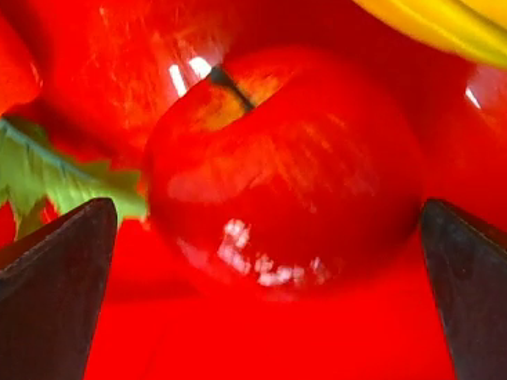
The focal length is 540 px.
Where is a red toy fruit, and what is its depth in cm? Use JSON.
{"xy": [283, 163], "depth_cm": 13.5}
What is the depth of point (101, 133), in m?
0.215
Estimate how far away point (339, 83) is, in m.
0.144
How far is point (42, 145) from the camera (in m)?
0.198
